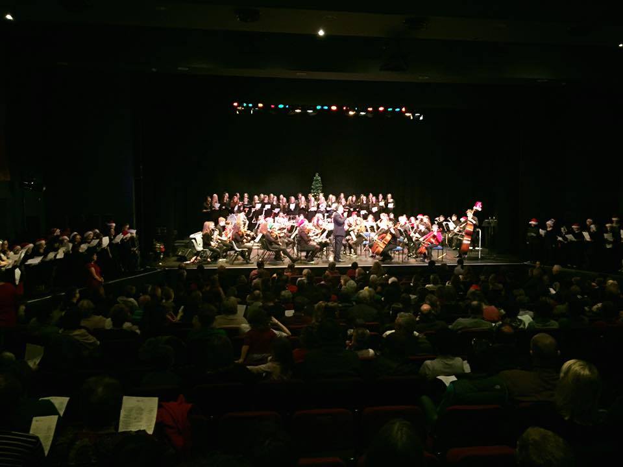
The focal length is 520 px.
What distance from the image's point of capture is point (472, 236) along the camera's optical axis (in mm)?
16109

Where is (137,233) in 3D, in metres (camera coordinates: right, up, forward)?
(-4.90, 0.01, 14.59)

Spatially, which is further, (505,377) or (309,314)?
(309,314)

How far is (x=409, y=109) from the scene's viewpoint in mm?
18547

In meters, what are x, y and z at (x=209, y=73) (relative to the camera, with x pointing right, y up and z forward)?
(-2.61, 4.10, 13.32)

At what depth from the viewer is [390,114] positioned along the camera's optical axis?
61.1ft

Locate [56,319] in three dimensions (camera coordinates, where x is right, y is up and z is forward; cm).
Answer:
(-289, -97, 587)

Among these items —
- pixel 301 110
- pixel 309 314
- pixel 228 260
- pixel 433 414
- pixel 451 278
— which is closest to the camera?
pixel 433 414

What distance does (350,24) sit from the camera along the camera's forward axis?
10.7 metres

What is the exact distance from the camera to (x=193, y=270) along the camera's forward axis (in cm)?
1152

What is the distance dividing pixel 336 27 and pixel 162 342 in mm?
8478

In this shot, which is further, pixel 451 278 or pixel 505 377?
pixel 451 278

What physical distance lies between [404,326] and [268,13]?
7.56 meters

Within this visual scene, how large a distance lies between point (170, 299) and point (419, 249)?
27.2ft

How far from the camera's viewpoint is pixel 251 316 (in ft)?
16.0

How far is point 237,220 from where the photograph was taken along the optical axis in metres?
13.9

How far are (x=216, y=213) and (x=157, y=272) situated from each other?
18.9 feet

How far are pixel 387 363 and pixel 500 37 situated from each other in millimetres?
9653

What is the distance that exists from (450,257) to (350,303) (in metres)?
8.80

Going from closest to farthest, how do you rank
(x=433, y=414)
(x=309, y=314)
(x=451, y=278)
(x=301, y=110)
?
(x=433, y=414) < (x=309, y=314) < (x=451, y=278) < (x=301, y=110)

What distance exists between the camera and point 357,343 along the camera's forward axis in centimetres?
480

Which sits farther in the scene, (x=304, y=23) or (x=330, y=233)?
(x=330, y=233)

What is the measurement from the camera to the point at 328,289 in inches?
292
